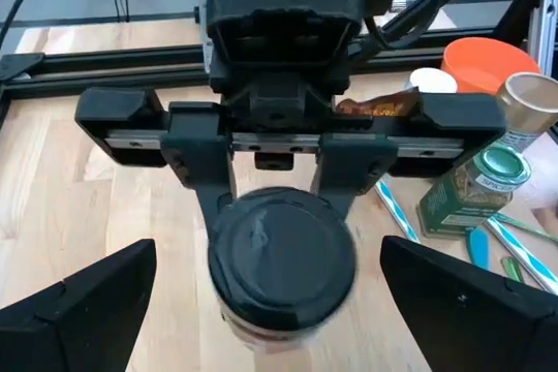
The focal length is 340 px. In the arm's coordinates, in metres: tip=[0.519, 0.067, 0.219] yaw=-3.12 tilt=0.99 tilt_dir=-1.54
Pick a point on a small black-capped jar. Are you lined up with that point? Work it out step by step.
Small black-capped jar: at (281, 259)
Going straight down, the gripper lands at: (266, 247)
Offset right in the picture ≈ 0.003 m
Offset up in the picture ≈ -0.010 m
Picture right, in the arm's axes = (cos(yaw), sin(yaw)) = (cos(-3.12), sin(-3.12)) = (-1.000, -0.022)
Picture up, in the arm's axes = (-sin(yaw), cos(yaw)) = (0.022, -1.000)
Move = offset right · picture right + offset up · picture up = 0.003 · (-1.000, -0.022) + (-0.010) · (0.022, -1.000) = (-0.003, 0.010) m
Goal = tip + move = (0.519, 0.067) + (-0.003, 0.010) = (0.516, 0.077) m
Length of the move = √((-0.003)² + 0.010²) = 0.010 m
Lined up (within 0.02 m)? 0.010 < 0.02, so yes
